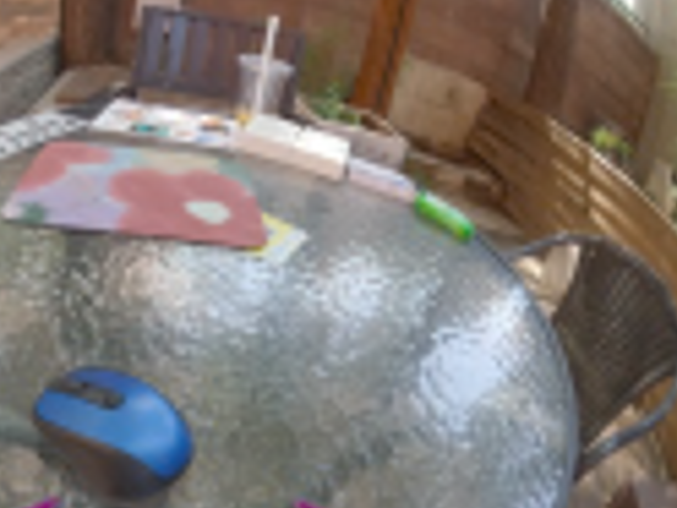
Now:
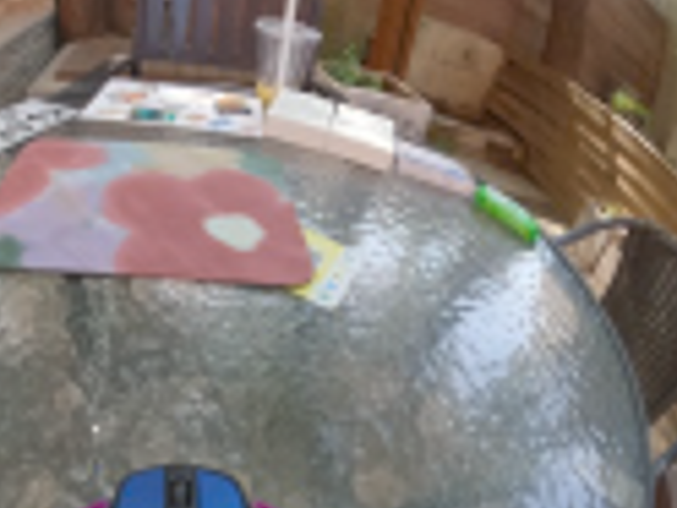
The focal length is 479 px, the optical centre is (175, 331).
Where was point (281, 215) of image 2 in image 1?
[245, 203]
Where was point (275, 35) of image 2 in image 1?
[254, 68]
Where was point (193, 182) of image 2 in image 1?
[178, 178]
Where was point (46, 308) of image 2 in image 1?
[65, 250]
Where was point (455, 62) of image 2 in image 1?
[438, 101]
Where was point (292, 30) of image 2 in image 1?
[268, 63]
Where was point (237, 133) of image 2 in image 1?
[216, 146]
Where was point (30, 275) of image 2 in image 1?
[51, 231]
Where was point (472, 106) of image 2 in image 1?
[454, 145]
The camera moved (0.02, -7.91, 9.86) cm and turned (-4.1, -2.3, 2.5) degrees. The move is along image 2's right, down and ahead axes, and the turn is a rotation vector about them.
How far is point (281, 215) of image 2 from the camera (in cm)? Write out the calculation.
Match in image 1: (245, 203)
Lens distortion: small
Without the rotation = (245, 203) rotated by (4.1, 2.3, -2.5) degrees = (260, 161)
Disparity in y = 161 − 215 = -54 px
Pixels from centre = 161 − 331 = -170 px
Depth = (focal length × move down − pixels from centre × move ahead) / disparity = (479 × (-7.91) − (-170) × 9.86) / (-54) = (-3788.89 − (-1676.2)) / (-54) = -2112.69 / (-54) = 39.1 cm
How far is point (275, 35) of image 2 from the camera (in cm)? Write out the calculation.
Match in image 1: (254, 68)
Lens distortion: too large to triangulate
Depth ≈ 51.0 cm
